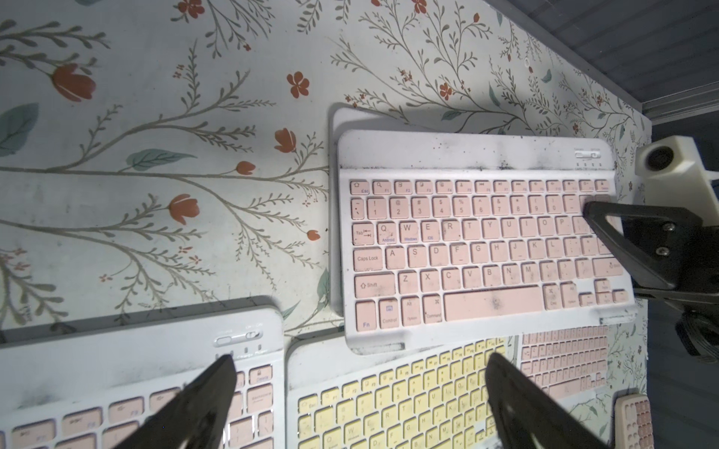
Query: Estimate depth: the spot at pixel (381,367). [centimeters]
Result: 21.2
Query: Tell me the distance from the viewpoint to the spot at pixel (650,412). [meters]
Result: 0.454
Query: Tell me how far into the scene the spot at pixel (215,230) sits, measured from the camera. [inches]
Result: 6.2
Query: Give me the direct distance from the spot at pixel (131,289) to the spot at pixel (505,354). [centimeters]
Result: 34.7
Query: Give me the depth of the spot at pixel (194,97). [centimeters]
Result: 15.1
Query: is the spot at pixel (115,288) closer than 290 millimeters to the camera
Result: Yes.
